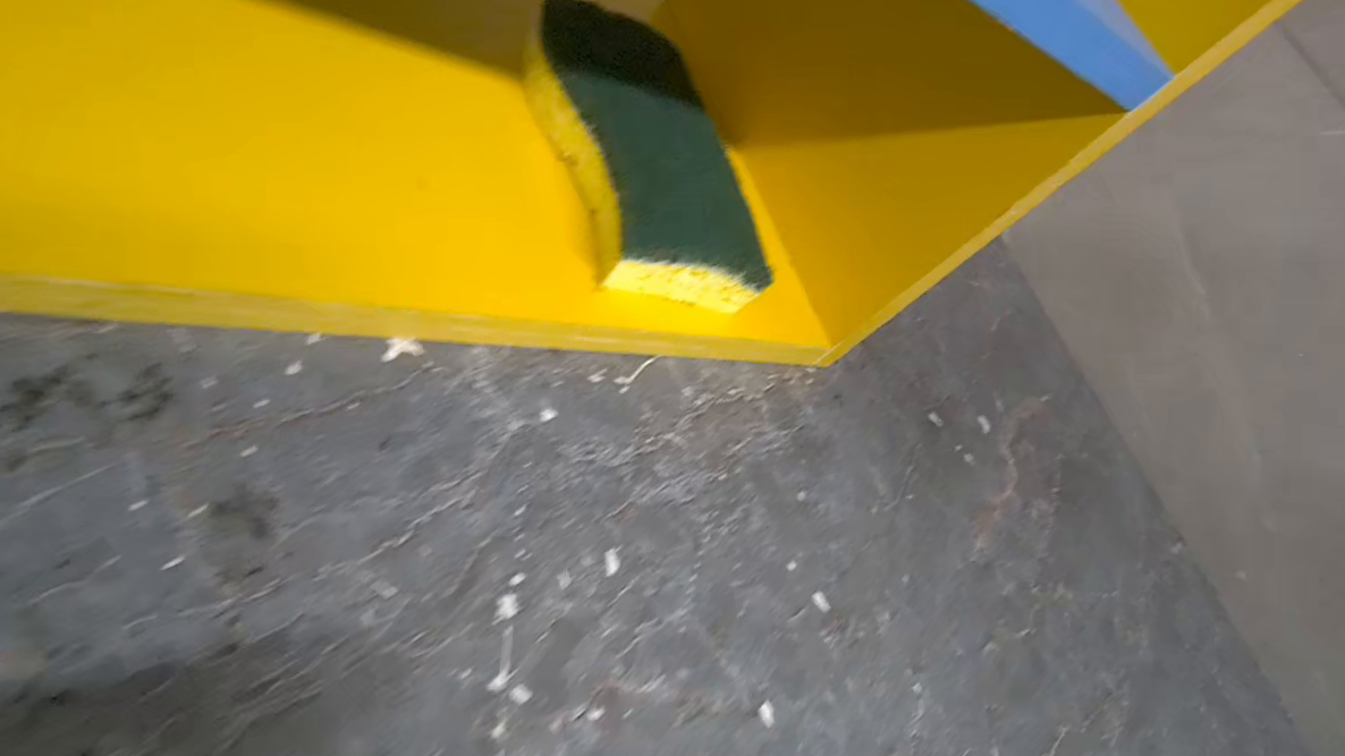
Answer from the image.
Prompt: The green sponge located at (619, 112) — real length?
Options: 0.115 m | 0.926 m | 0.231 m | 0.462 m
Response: 0.115 m

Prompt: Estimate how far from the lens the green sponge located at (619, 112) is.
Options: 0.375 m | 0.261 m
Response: 0.261 m

